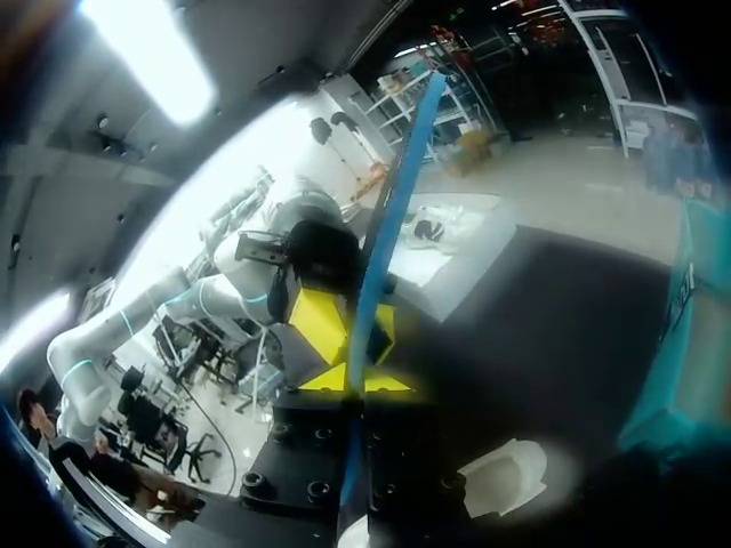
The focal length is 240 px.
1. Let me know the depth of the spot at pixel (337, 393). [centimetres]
~8.3 cm
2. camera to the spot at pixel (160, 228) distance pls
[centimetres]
~334.3 cm
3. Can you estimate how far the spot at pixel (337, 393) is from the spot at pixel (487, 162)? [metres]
~3.447 m
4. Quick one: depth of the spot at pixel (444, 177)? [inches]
~122.0 in
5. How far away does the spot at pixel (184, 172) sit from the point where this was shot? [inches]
~129.6 in
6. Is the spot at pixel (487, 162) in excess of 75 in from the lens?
yes
